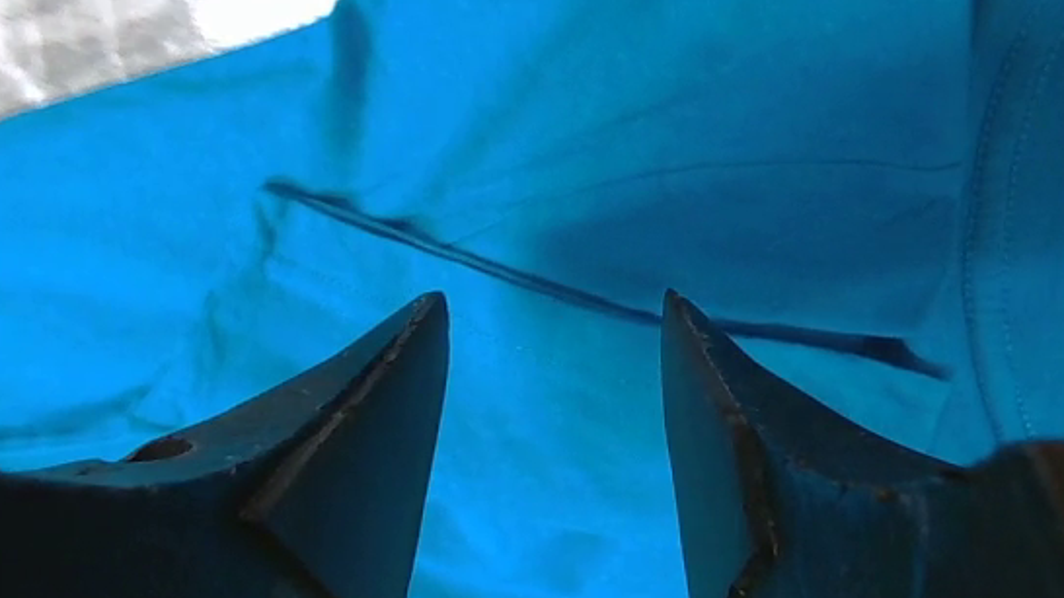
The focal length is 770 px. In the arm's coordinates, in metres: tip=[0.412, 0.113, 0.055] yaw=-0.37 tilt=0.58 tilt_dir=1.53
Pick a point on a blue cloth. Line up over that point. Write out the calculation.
Blue cloth: pixel (786, 80)
Going straight down, the gripper lands at: (590, 245)
Error right in the picture ~ 0.042 m
Error up in the picture ~ 0.040 m
Picture right, in the arm's axes = (cos(yaw), sin(yaw)) = (cos(-0.37), sin(-0.37)) = (0.932, -0.362)
Picture up, in the arm's axes = (-sin(yaw), cos(yaw)) = (0.362, 0.932)
Move = error right * picture right + error up * picture up = 0.042 * (0.932, -0.362) + 0.040 * (0.362, 0.932) = (0.054, 0.022) m
Goal = tip + move = (0.412, 0.113) + (0.054, 0.022) = (0.466, 0.135) m
Length of the move = sqrt(0.054**2 + 0.022**2) = 0.058 m
Lined up before moving (within 0.02 m)? 0.058 >= 0.02, so no
